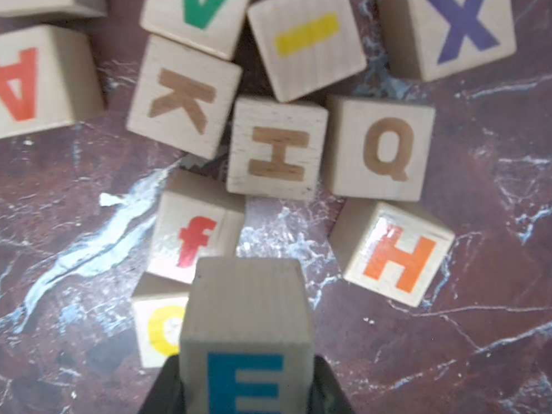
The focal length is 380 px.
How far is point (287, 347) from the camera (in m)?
0.081
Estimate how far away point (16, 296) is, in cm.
17.1
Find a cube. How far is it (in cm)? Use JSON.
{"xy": [247, 327], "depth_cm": 8.4}
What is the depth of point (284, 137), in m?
0.122
